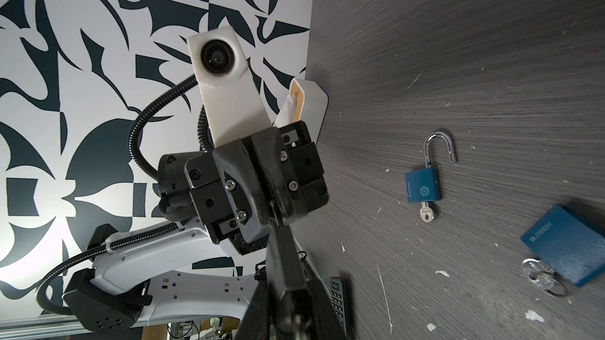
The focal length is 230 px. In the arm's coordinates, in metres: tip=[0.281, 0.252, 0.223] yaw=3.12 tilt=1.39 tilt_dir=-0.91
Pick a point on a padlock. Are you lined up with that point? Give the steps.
Padlock: at (422, 185)
Spot straight below the gripper: (599, 281)
Gap right in the image ≈ -0.098 m
Gap up in the image ≈ 0.087 m
Image right, in the arm's axes = (cos(yaw), sin(yaw)) = (cos(3.12), sin(3.12)) = (-1.000, 0.022)
Image up, in the arm's axes = (-sin(yaw), cos(yaw)) = (-0.022, -1.000)
Move = gap right × image right + gap up × image up = -0.098 × (-1.000, 0.022) + 0.087 × (-0.022, -1.000) = (0.096, -0.089) m
Goal = tip + move = (0.281, 0.252) + (0.096, -0.089) = (0.377, 0.163) m
Distance to move = √(0.096² + (-0.089)²) = 0.131 m
Lined up (within 0.02 m)? 0.131 ≥ 0.02, so no
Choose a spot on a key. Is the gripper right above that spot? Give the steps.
Key: at (425, 212)
Spot straight below the gripper: (599, 281)
Gap right in the image ≈ -0.109 m
Gap up in the image ≈ 0.060 m
Image right, in the arm's axes = (cos(yaw), sin(yaw)) = (cos(3.12), sin(3.12)) = (-1.000, 0.022)
Image up, in the arm's axes = (-sin(yaw), cos(yaw)) = (-0.022, -1.000)
Move = gap right × image right + gap up × image up = -0.109 × (-1.000, 0.022) + 0.060 × (-0.022, -1.000) = (0.108, -0.062) m
Goal = tip + move = (0.281, 0.252) + (0.108, -0.062) = (0.389, 0.190) m
Distance to move = √(0.108² + (-0.062)²) = 0.125 m
Lined up (within 0.02 m)? 0.125 ≥ 0.02, so no
